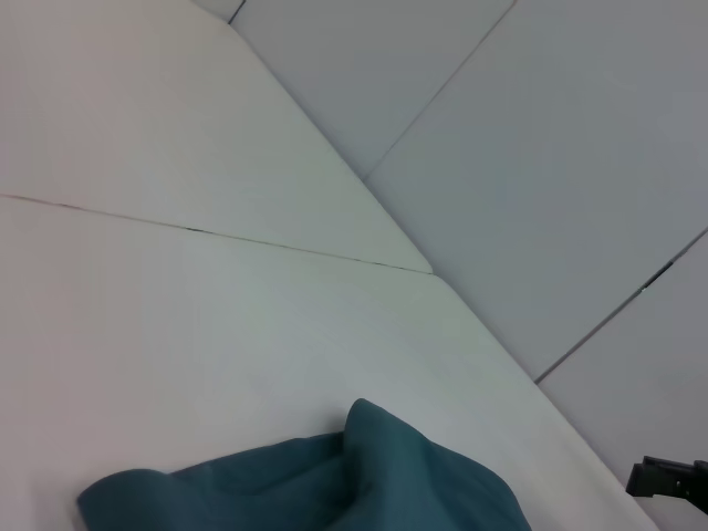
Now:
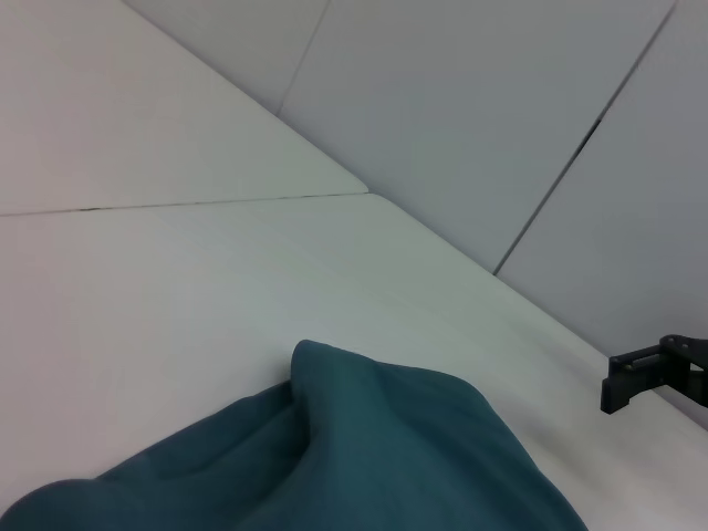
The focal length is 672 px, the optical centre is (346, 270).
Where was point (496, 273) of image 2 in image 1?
[538, 382]
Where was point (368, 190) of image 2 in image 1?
[433, 272]
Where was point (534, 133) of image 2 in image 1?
[606, 259]
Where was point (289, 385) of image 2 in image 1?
[341, 437]
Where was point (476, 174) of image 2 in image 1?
[540, 283]
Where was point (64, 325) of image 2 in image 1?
[160, 329]
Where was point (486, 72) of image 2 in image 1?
[572, 191]
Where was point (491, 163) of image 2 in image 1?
[558, 276]
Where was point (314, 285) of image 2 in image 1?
[372, 350]
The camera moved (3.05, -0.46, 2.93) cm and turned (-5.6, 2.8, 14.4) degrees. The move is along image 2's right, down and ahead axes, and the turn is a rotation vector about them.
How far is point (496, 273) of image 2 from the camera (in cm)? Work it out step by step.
In image 1: (538, 382)
Lens distortion: small
With the camera's turn undone = (538, 382) rotated by (5.6, -2.8, -14.4) degrees = (515, 269)
Shift in x = 515 - 496 = 19 px
Pixels from centre = 515 - 346 = 169 px
Depth = (focal length * move right - pixels from centre * move ahead) / shift = (672 * 3.05 - 169 * 2.93) / 19 = (2049.6 - 495.17) / 19 = 1554.43 / 19 = 81.8 cm
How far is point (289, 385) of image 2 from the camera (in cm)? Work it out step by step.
In image 1: (341, 437)
Lens distortion: small
With the camera's turn undone = (341, 437) rotated by (5.6, -2.8, -14.4) degrees = (342, 370)
Shift in x = 342 - 289 = 53 px
Pixels from centre = 342 - 346 = -4 px
Depth = (focal length * move right - pixels from centre * move ahead) / shift = (672 * 3.05 - (-4) * 2.93) / 53 = (2049.6 - (-11.72)) / 53 = 2061.32 / 53 = 38.9 cm
